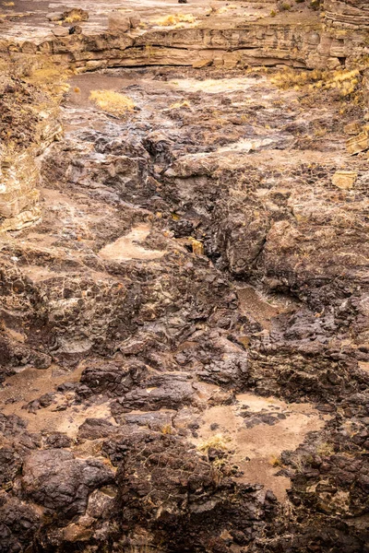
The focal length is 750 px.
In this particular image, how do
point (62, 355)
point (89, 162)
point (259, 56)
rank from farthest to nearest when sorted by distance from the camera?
point (259, 56) > point (89, 162) > point (62, 355)

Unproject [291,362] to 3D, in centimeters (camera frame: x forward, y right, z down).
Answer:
(2194, 316, 253)

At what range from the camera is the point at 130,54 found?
37969mm

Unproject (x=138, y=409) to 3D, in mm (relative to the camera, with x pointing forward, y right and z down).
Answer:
(21078, -1288, 3760)

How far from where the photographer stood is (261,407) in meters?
21.3

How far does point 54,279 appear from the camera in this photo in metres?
23.2

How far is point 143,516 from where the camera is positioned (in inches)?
700

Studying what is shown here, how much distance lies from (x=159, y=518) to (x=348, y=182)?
14341 mm

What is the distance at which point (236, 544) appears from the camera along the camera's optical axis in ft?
59.1

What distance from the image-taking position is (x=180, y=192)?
1145 inches

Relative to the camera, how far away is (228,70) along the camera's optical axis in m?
37.3

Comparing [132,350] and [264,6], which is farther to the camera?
[264,6]

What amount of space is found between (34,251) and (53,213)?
2.62 m

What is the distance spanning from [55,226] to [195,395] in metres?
8.21

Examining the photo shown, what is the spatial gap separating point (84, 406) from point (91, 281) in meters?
4.21

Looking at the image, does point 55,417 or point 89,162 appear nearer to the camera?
point 55,417

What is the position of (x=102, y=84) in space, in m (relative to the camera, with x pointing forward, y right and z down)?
(36.19, -3.95, -9.31)

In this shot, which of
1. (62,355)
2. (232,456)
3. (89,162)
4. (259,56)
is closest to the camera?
(232,456)

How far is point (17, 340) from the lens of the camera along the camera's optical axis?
75.7ft

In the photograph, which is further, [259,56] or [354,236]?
[259,56]

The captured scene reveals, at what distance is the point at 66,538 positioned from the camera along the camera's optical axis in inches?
693

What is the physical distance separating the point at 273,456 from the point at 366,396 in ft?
9.82

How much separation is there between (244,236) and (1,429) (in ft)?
36.6
